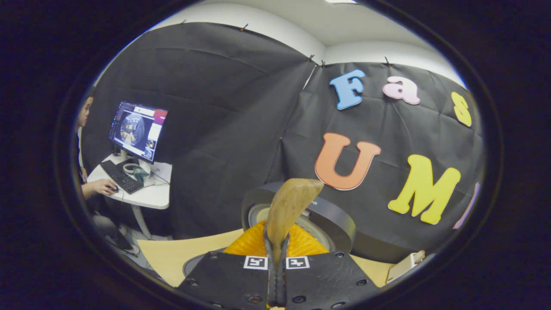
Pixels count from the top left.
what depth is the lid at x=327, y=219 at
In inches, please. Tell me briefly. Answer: Roughly 5.7 in from the viewpoint.
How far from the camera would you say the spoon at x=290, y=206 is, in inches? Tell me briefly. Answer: It's 4.0 in away.
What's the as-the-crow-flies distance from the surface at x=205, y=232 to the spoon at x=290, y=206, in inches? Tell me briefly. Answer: 48.7 in
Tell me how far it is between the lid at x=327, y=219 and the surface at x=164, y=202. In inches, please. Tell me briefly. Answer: Somewhere around 29.6 in.
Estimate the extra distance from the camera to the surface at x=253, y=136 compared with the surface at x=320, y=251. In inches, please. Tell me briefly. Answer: 32.0 in.
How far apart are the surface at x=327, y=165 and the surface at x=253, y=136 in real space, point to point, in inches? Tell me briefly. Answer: ~19.7 in
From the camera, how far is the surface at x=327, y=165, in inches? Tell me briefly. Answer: 28.4 in from the camera.
